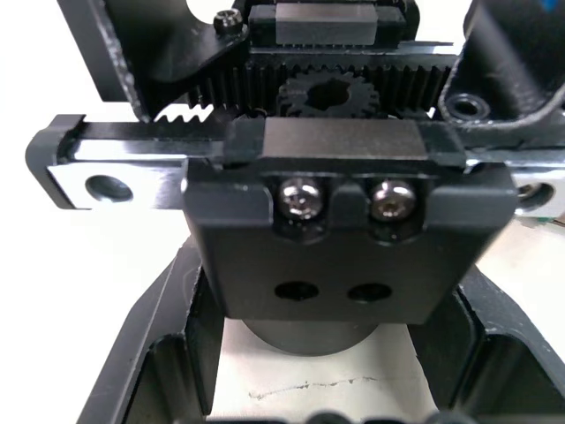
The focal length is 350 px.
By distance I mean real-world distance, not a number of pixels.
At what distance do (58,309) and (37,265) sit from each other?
0.020 meters

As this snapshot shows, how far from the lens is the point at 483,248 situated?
47 mm

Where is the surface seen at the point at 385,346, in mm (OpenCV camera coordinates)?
(27, 36, 91)

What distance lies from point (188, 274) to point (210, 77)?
37 mm

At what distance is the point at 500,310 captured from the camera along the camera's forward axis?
61 mm

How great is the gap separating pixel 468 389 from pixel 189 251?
2.33 inches

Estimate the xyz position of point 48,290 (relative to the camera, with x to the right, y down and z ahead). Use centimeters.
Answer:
(-7.0, 2.4, 10.4)

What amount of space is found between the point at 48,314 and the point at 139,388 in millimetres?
65

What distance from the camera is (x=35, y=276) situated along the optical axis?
108 millimetres

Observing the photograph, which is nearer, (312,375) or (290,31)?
(290,31)

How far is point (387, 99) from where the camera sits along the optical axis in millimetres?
64

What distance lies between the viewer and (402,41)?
0.065 m

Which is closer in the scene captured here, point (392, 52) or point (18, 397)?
point (392, 52)

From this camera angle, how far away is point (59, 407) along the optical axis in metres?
0.084

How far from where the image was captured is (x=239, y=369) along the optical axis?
89 mm

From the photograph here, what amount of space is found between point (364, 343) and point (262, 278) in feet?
0.176

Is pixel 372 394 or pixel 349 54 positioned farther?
pixel 372 394

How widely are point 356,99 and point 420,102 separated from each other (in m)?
0.018

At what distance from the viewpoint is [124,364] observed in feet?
0.180

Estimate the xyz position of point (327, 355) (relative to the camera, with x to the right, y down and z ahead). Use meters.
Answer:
(0.012, 0.038, 0.090)

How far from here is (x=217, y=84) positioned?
0.208 ft
